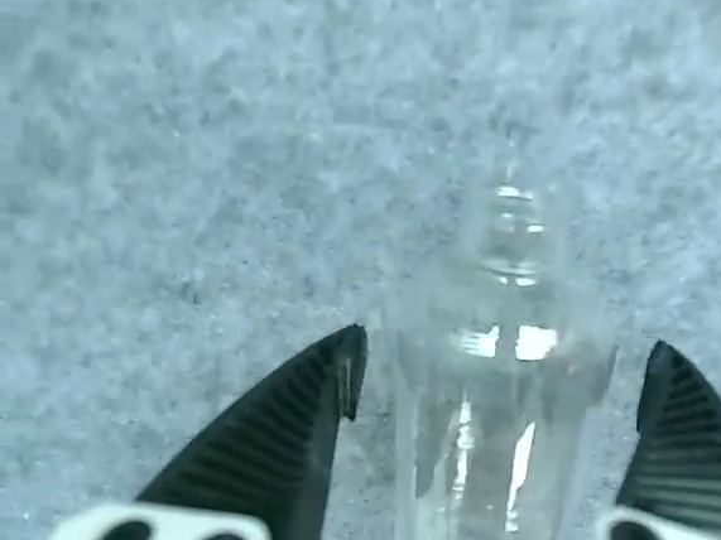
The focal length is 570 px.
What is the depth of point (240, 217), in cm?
12.4
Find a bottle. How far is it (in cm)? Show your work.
Position in the image: (506, 351)
Edges: (395, 355), (614, 355)
Span in the image = 614 - 395 = 219 px
Actual span ~ 5.1 cm
Distance = focal length * actual span / span in the image = 570 * 5.1 / 219 = 13.3 cm
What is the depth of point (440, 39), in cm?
10.3
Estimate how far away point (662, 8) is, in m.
0.098
